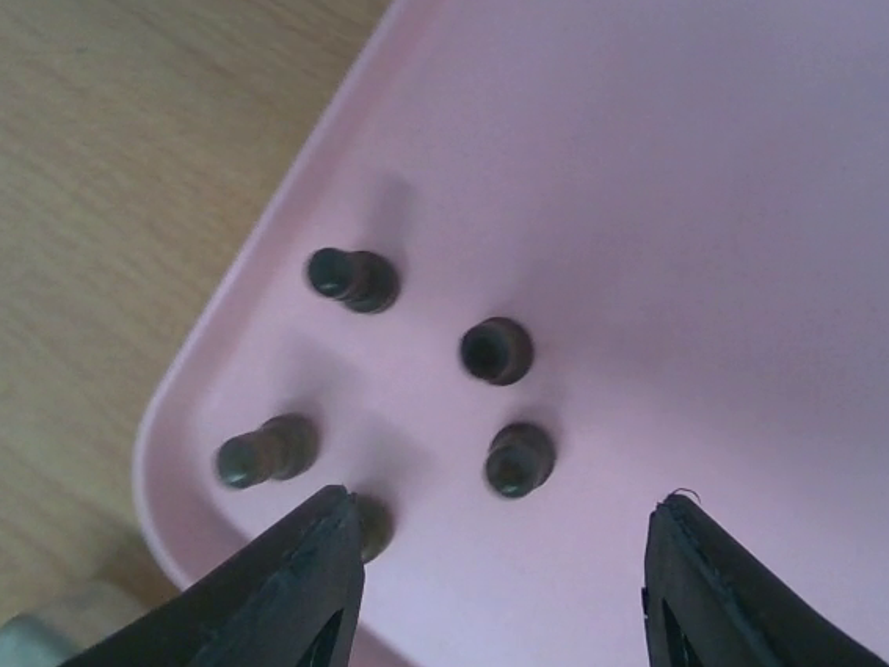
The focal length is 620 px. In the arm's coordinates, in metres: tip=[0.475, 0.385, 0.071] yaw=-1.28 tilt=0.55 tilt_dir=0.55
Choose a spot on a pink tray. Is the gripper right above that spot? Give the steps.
Pink tray: pixel (706, 156)
Where the gripper would land: (529, 491)
Error right in the picture ≈ 0.038 m
Error up in the picture ≈ 0.073 m
Picture right, in the arm's axes = (cos(yaw), sin(yaw)) = (cos(-1.28), sin(-1.28)) = (0.287, -0.958)
Picture up, in the arm's axes = (-sin(yaw), cos(yaw)) = (0.958, 0.287)
Move = error right * picture right + error up * picture up = 0.038 * (0.287, -0.958) + 0.073 * (0.958, 0.287) = (0.081, -0.015) m
Target = tip + move = (0.475, 0.385) + (0.081, -0.015) = (0.556, 0.370) m
Distance to move = sqrt(0.081^2 + (-0.015)^2) = 0.082 m
Lined up (within 0.02 m)? 0.082 >= 0.02, so no
